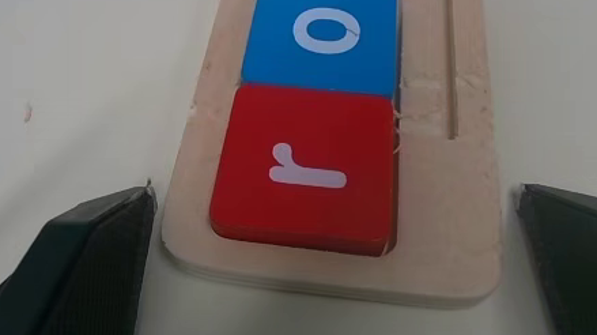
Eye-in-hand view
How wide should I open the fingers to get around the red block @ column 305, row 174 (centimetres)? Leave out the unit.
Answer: 3.0
